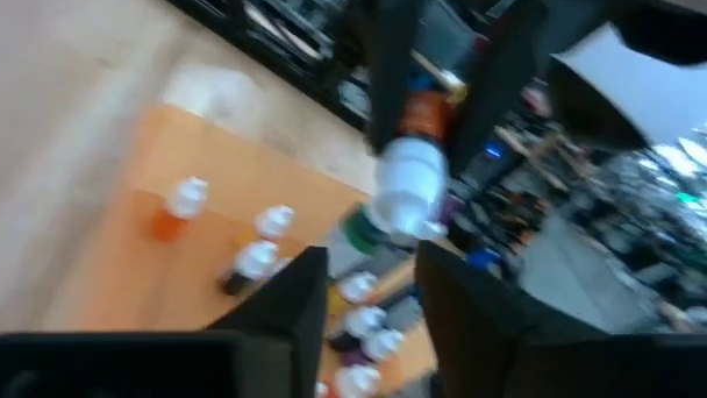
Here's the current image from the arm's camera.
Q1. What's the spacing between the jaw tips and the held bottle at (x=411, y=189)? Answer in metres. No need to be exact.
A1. 0.03

